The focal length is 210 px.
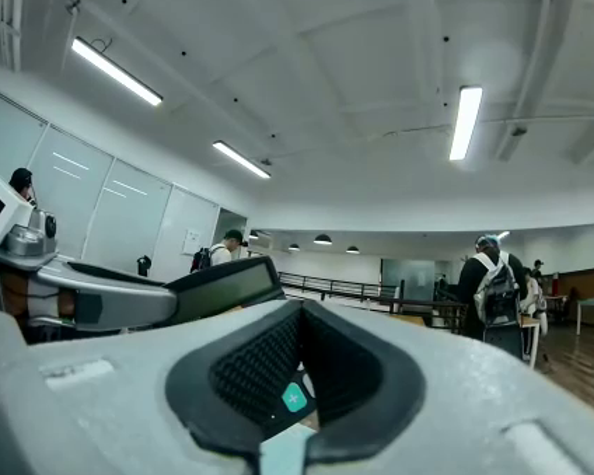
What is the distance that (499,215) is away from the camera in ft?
8.60

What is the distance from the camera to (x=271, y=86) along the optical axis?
246.1cm

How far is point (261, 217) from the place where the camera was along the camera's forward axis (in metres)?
5.00

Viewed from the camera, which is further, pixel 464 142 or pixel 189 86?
pixel 189 86

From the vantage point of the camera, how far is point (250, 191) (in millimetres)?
4958

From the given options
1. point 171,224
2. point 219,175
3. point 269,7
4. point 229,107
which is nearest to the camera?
point 269,7

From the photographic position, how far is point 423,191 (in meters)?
3.31

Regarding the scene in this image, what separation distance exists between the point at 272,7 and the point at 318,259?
8.05 metres

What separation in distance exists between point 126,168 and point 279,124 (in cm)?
261.1

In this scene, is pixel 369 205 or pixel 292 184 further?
pixel 292 184

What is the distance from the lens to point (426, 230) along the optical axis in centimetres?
322.5

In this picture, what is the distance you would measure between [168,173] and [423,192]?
4492mm

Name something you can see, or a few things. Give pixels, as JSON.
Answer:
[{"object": "green key", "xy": [293, 398]}]

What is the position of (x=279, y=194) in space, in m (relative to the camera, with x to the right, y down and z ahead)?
(-0.413, -1.004, 4.841)

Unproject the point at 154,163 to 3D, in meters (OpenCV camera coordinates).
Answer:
(-2.395, -1.149, 3.000)

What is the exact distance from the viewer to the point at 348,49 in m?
1.74

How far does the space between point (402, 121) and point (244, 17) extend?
2.59 metres

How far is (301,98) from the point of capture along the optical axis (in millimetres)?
2640
